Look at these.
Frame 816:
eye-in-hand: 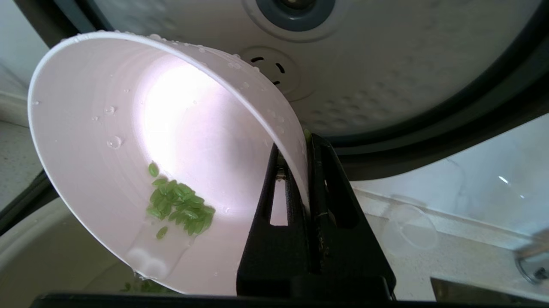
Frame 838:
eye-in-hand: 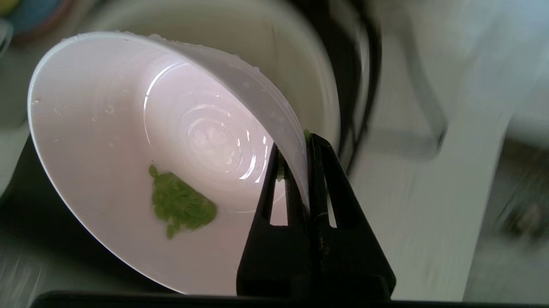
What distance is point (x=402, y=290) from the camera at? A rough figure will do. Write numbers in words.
three hundred eighty-three millimetres
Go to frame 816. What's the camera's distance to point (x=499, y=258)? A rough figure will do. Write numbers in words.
five hundred three millimetres
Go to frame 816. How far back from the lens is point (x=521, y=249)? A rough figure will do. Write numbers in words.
five hundred five millimetres
